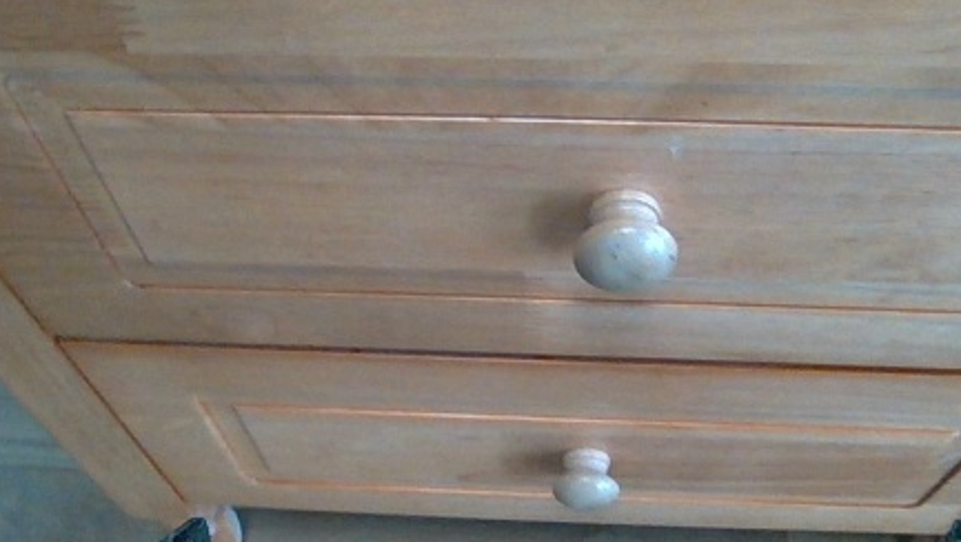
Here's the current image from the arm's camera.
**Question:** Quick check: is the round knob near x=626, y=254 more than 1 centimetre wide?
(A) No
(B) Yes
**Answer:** B

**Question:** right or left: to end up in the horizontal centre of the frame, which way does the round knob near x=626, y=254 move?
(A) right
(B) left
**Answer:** B

